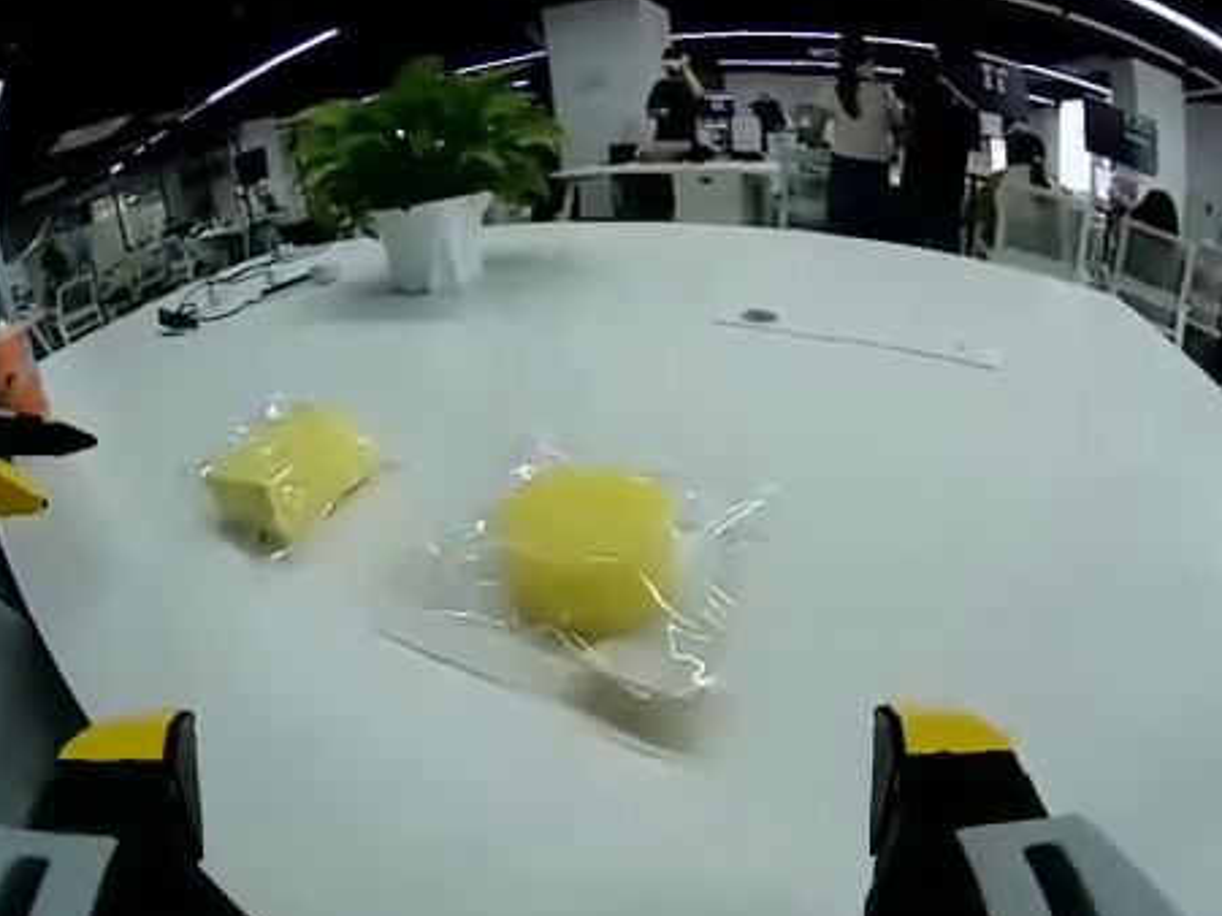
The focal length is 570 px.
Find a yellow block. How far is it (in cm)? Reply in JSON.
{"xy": [589, 532], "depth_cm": 23.0}
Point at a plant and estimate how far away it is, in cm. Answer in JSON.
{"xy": [443, 136], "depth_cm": 63.8}
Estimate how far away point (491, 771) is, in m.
0.185
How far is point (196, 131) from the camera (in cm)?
465.6
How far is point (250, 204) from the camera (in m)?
4.742
